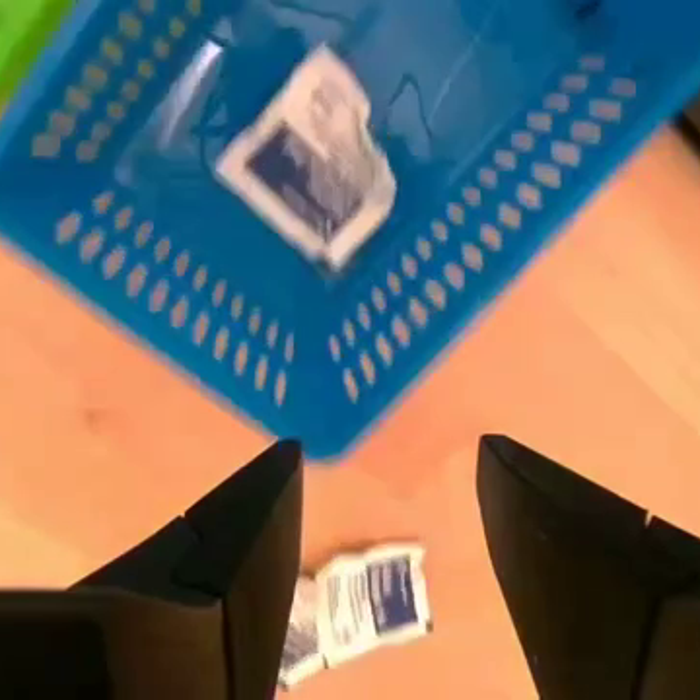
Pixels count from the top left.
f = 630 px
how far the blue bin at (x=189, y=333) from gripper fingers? 3.0 inches
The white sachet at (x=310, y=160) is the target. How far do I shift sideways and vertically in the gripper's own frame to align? 0.6 inches left, 1.7 inches up
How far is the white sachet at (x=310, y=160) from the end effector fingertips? 4.4 inches
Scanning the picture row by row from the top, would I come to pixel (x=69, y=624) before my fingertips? no
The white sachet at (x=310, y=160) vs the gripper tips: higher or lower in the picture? higher
